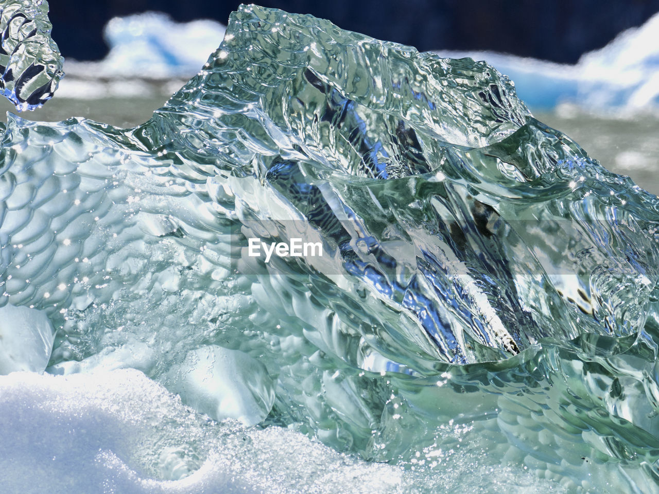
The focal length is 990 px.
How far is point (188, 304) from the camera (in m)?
2.117
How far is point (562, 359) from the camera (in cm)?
195.4
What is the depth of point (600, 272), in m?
2.122
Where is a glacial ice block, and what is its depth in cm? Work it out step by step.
Location: (224, 385)
Opposite edges: (173, 369), (273, 400)
Apparent span = √((273 − 173)² + (400 − 369)²) = 105 px
Actual span ≈ 22.0 cm
Distance from the camera = focal length × actual span / apparent span = 990 × 22.0 / 105 = 207.4 cm
